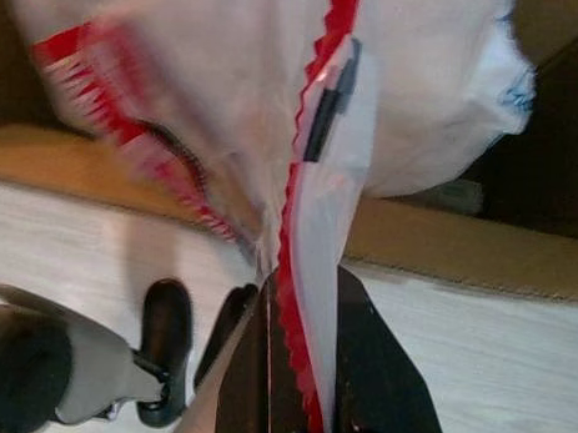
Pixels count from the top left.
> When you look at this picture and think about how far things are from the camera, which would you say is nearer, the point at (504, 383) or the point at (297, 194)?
The point at (297, 194).
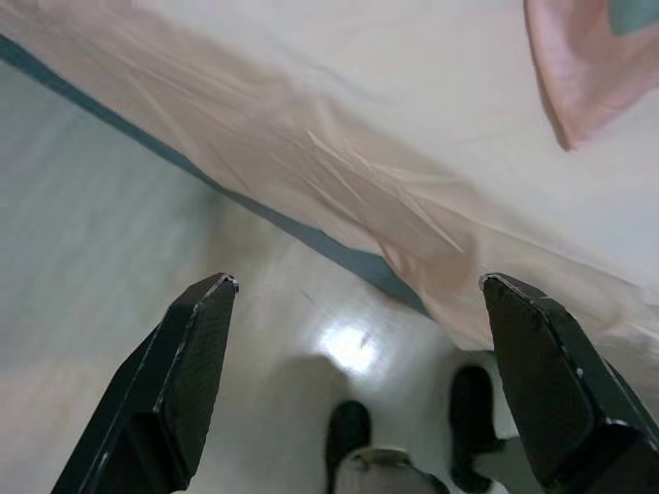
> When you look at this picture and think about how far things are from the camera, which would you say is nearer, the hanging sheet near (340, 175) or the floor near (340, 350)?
The hanging sheet.
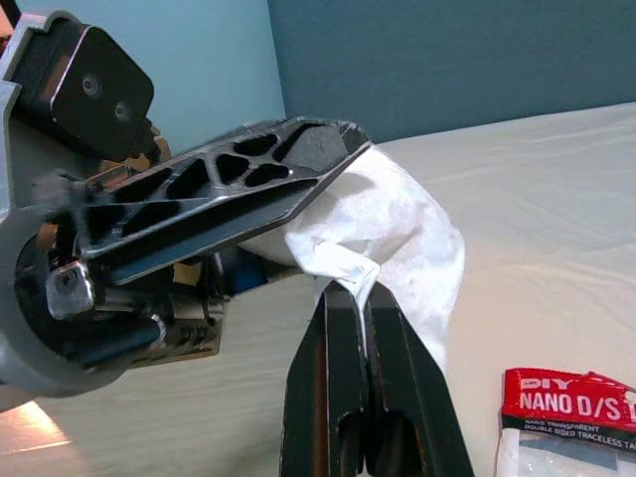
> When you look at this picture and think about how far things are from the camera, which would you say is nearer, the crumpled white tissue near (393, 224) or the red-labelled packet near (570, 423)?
The crumpled white tissue.
